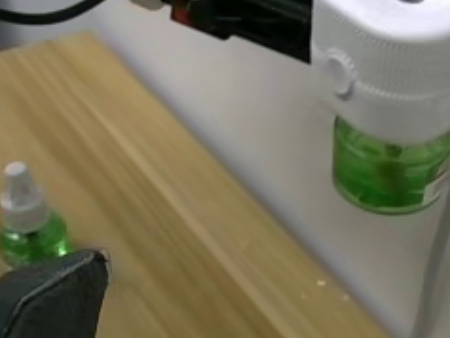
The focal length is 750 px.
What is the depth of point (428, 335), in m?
0.437
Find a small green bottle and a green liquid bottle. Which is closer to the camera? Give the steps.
Small green bottle: pixel (33, 234), depth: about 46.9 cm
Green liquid bottle: pixel (384, 177), depth: about 26.7 cm
Comparison: 26.7 < 46.9
Closer to the camera: green liquid bottle
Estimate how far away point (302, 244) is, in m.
0.523
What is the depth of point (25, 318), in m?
0.076
